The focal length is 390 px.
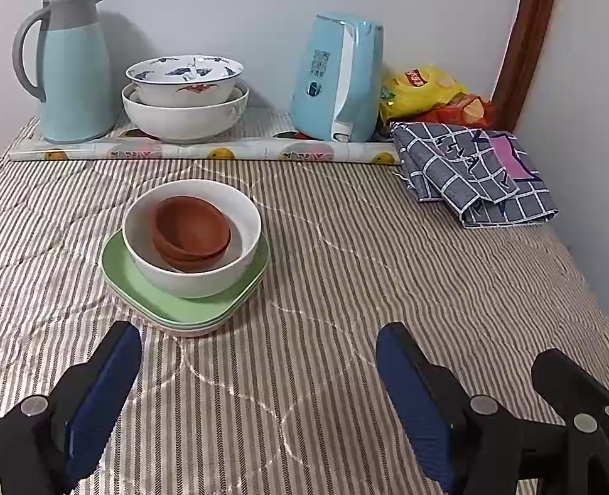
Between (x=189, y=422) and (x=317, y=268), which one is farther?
(x=317, y=268)

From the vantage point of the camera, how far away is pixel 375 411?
12.00 inches

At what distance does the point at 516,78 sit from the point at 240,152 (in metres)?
0.640

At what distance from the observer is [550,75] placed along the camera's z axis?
63.0 cm

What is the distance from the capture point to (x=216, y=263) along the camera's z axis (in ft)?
1.095

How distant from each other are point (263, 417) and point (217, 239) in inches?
6.38

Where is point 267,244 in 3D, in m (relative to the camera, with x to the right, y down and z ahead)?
(-0.035, -0.003, 0.366)

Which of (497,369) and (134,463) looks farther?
(497,369)

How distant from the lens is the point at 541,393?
0.123 meters

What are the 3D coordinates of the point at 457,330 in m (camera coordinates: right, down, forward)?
(0.163, 0.088, 0.381)

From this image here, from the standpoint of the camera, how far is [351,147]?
561mm

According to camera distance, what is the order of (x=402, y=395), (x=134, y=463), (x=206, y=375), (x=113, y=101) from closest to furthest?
(x=402, y=395)
(x=134, y=463)
(x=206, y=375)
(x=113, y=101)

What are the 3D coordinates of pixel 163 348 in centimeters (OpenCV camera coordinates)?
(-11.9, 8.8, 30.9)

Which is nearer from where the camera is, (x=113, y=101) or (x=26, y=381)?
(x=26, y=381)

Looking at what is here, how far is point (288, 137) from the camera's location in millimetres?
606

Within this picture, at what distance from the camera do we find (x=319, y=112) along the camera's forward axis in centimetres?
57.0

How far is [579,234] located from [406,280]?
0.467m

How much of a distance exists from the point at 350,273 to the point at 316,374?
0.132 metres

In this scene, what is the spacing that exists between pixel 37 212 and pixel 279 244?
0.304 m

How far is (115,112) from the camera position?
56.0 cm

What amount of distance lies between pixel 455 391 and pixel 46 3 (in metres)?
0.614

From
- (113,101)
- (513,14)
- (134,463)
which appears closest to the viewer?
(134,463)

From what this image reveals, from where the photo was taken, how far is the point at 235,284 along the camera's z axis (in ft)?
1.115
